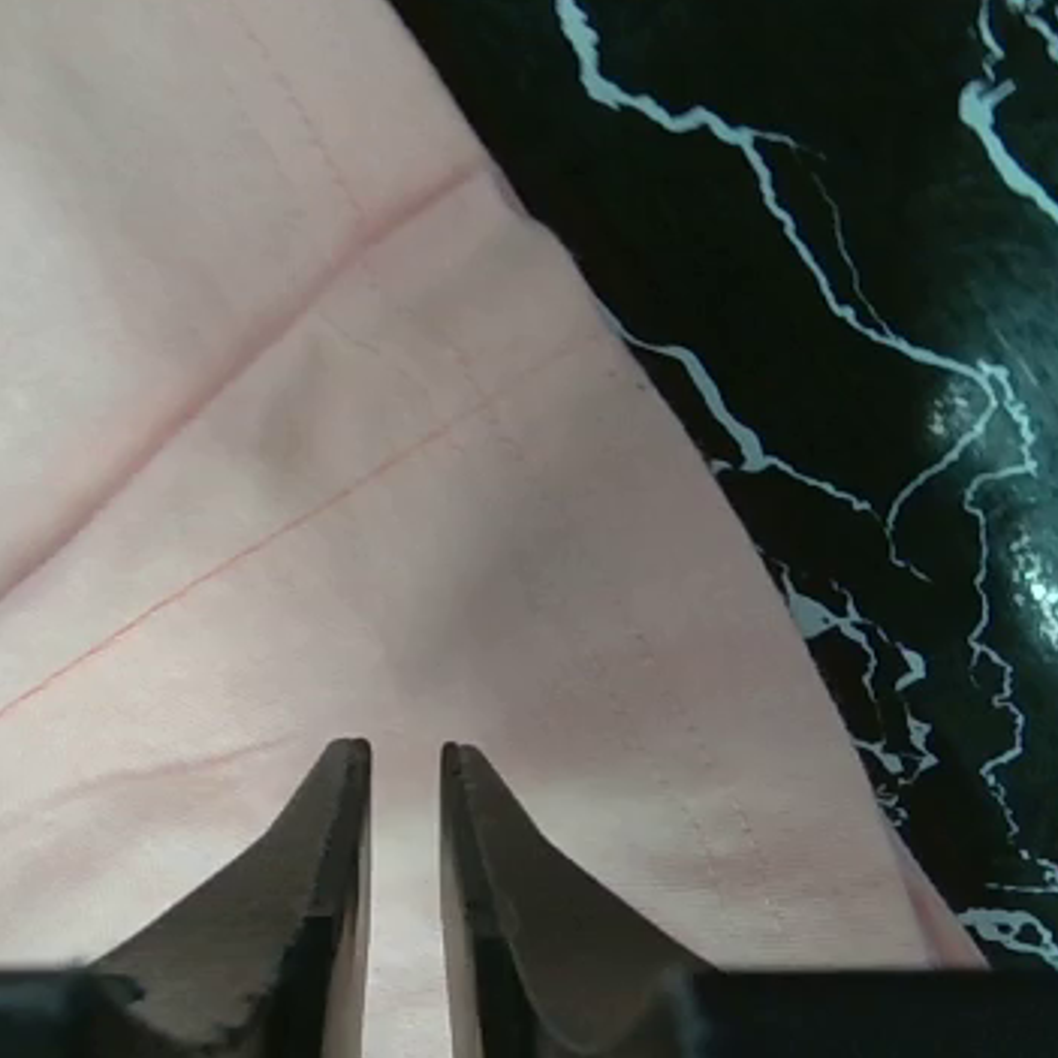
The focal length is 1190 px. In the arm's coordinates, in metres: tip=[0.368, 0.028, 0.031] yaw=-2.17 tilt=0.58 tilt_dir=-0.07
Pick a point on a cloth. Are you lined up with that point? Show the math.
Cloth: at (25, 393)
Spot straight below the gripper: (441, 717)
Error right in the picture ≈ -0.063 m
Error up in the picture ≈ 0.042 m
Picture right, in the arm's axes = (cos(yaw), sin(yaw)) = (cos(-2.17), sin(-2.17)) = (-0.564, -0.826)
Picture up, in the arm's axes = (-sin(yaw), cos(yaw)) = (0.826, -0.564)
Move = error right × picture right + error up × picture up = -0.063 × (-0.564, -0.826) + 0.042 × (0.826, -0.564) = (0.070, 0.028) m
New position = tip + move = (0.368, 0.028) + (0.070, 0.028) = (0.438, 0.056) m
Distance to move = √(0.070² + 0.028²) = 0.075 m
Lined up (within 0.02 m)? 0.075 ≥ 0.02, so no
